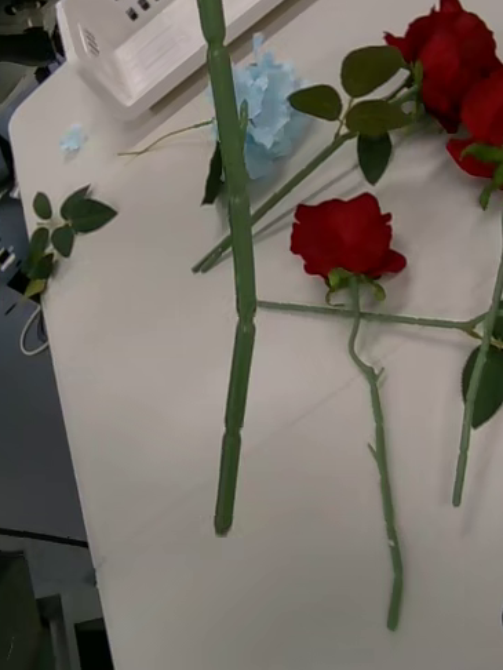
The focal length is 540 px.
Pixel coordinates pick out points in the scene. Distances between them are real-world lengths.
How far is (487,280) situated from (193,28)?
2.018 ft

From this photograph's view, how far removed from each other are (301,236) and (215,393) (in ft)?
0.522

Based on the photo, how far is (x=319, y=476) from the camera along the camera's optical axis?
1.331ft

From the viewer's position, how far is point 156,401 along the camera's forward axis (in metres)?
0.519

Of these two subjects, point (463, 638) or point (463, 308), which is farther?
point (463, 308)

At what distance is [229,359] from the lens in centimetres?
49.5

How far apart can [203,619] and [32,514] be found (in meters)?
1.410

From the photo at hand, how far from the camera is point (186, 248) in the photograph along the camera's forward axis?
1.929 feet

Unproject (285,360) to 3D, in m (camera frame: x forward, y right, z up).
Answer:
(0.462, 0.029, -0.021)

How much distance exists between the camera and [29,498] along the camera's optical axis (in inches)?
65.93

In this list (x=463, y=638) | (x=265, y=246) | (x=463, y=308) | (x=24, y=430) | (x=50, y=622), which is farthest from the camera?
(x=24, y=430)

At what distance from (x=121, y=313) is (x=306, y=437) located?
274 mm

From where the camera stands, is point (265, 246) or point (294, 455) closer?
point (294, 455)

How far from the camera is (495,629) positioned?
315mm

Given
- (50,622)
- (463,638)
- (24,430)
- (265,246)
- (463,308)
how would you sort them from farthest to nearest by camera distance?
(24,430) → (50,622) → (265,246) → (463,308) → (463,638)

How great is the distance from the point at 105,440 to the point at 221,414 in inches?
5.27

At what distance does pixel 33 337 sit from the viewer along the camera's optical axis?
2.018 meters

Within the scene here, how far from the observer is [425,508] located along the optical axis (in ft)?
1.179

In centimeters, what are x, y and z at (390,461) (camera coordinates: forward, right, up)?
(38.3, 9.7, -8.8)

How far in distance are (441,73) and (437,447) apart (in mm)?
276

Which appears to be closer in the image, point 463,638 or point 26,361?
point 463,638

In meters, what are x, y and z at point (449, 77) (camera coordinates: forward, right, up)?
(0.393, 0.150, 0.195)

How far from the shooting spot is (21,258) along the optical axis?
197.8 centimetres
